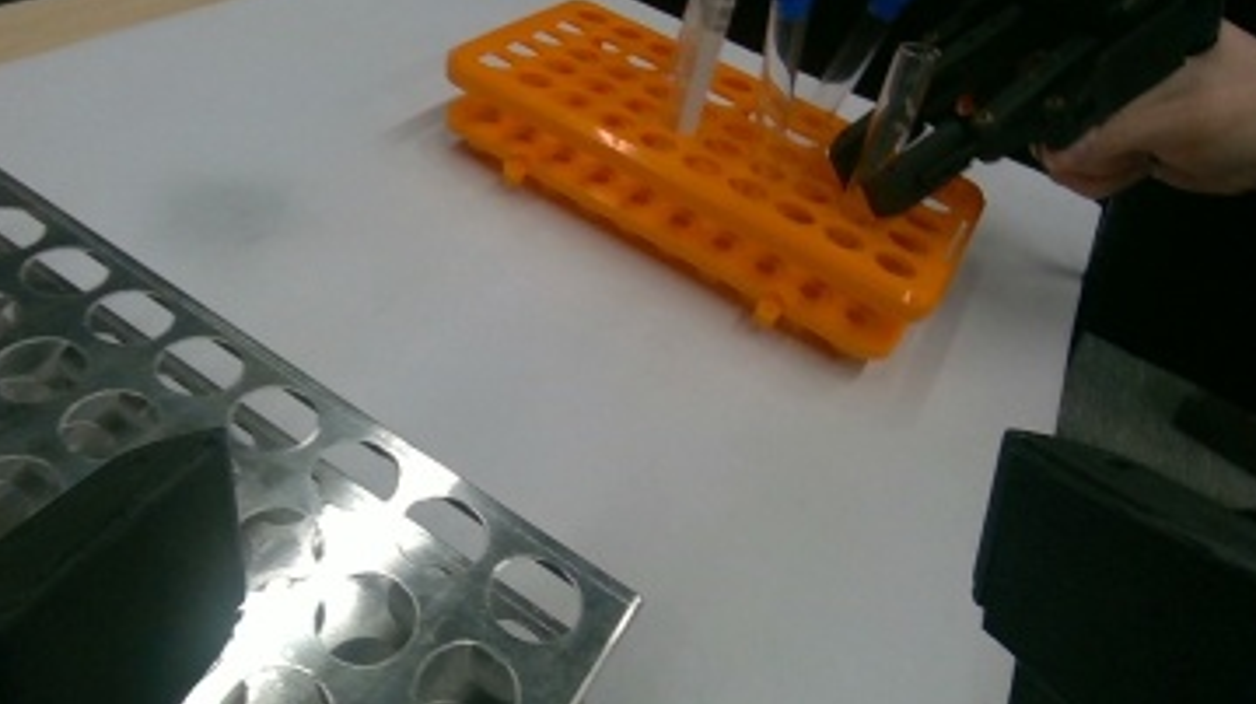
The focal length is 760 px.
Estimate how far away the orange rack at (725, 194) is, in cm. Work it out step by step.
True size ≈ 24.0 cm
Edges: (452, 52), (942, 291)
Size in pixels = √((942 - 452)² + (291 - 52)²) = 545 px
Distance from the camera = focal length × true size / size in pixels = 760 × 24.0 / 545 = 33.5 cm
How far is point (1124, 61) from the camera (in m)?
0.27
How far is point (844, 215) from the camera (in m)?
0.32
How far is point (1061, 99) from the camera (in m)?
0.28
